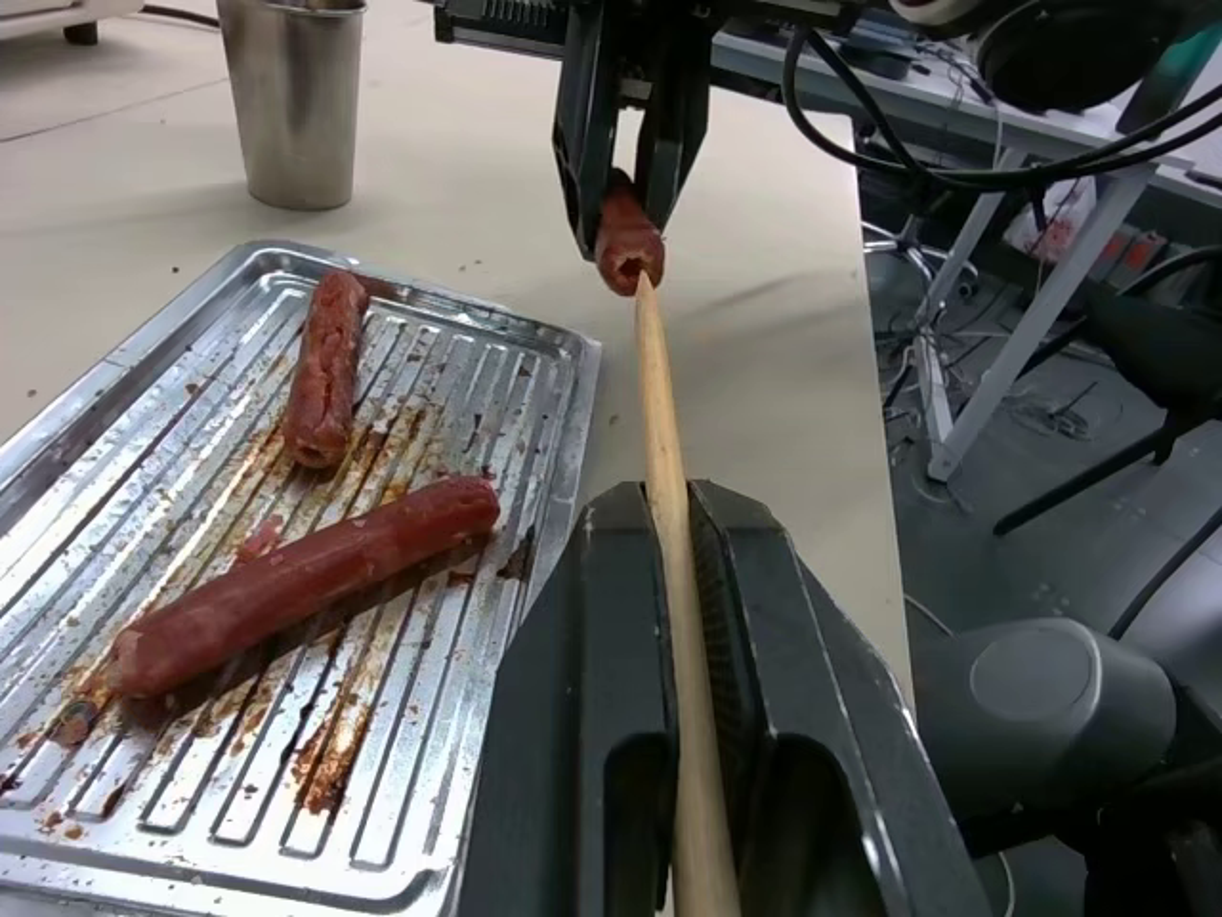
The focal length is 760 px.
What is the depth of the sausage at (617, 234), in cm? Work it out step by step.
Physical size ~ 1.4 cm
Edge pixels: (597, 242), (650, 221)
Size in the image = sqrt((650 - 597)**2 + (242 - 221)**2) = 57 px
Depth = focal length * physical size / size in the image = 760 * 1.4 / 57 = 18.7 cm
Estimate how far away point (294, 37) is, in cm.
31.2
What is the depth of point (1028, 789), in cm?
34.7
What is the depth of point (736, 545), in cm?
7.6
